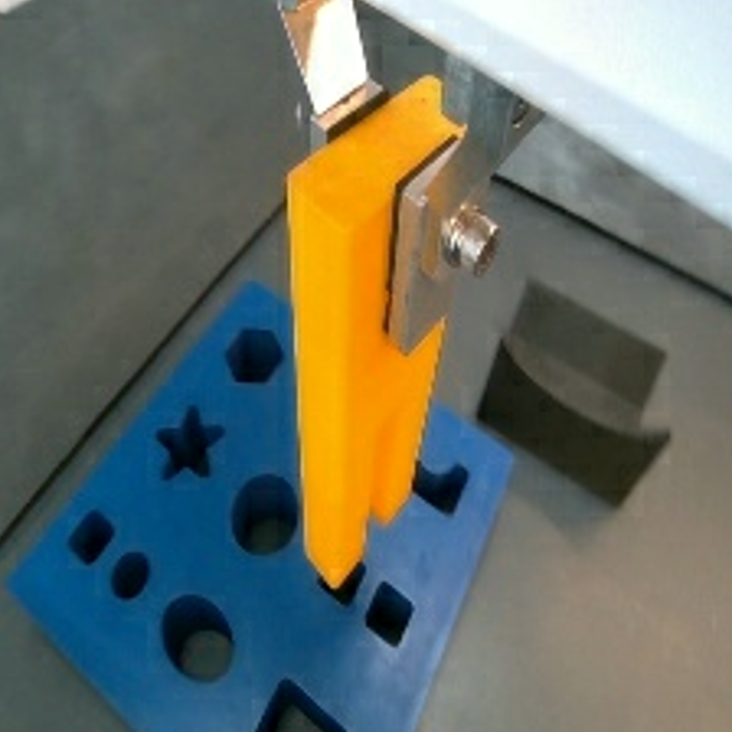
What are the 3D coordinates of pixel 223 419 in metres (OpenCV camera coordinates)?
(-0.097, 0.028, 0.345)

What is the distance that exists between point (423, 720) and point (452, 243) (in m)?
0.272

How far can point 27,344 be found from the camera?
1.162 feet

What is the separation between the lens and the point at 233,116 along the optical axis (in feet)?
1.540

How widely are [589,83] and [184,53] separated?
0.439 metres

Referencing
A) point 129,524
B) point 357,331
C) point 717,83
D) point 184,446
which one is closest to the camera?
point 717,83

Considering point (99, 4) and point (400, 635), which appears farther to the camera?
point (99, 4)

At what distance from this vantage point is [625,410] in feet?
1.400

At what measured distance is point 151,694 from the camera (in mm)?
262

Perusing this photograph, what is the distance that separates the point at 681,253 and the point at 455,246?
1.630 ft

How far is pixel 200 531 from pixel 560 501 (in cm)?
26.2

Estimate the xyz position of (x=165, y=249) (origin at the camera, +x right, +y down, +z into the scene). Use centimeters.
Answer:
(-17.1, -7.4, 43.0)

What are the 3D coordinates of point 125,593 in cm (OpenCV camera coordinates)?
(-14.7, 10.5, 30.4)

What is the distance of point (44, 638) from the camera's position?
31.6 centimetres

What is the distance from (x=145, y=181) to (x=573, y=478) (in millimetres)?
387

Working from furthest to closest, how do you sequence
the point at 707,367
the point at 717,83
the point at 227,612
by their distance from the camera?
the point at 707,367 > the point at 227,612 > the point at 717,83

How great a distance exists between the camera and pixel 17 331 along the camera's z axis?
34.9 centimetres

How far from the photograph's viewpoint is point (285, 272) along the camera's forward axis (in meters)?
0.484

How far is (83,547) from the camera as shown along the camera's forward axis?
31.0cm

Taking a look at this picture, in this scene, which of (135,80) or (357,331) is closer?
(357,331)

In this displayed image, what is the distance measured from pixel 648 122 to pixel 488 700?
0.313 m

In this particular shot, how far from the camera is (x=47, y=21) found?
0.366 m

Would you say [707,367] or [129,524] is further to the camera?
[707,367]
